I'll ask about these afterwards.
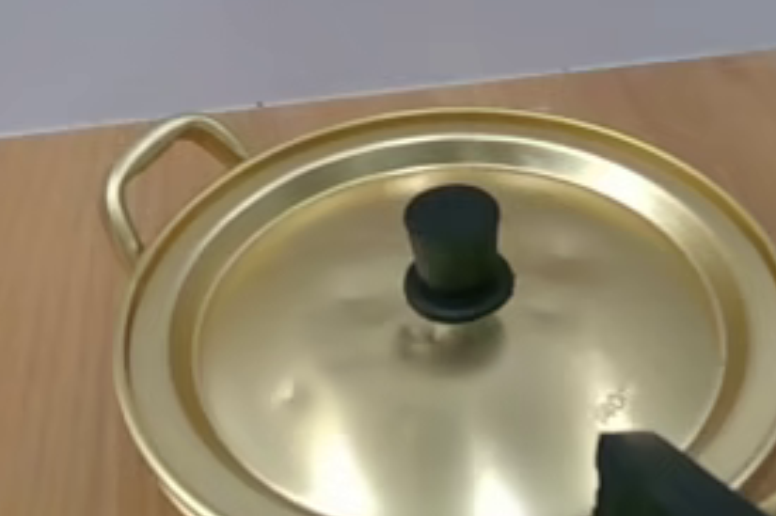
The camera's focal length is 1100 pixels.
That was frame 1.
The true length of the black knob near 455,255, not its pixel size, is 3.3 cm.
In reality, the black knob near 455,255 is 2.1 cm wide.
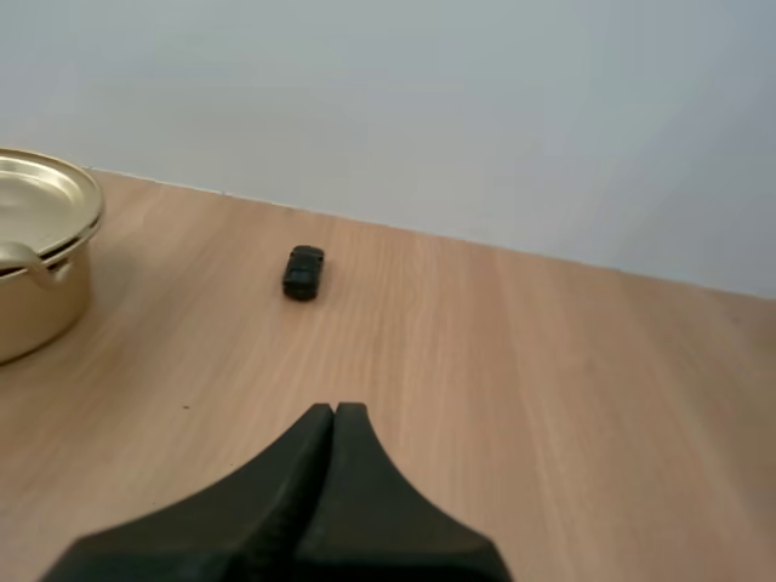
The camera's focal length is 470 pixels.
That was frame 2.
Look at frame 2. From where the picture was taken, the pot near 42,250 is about 24.2 cm away.
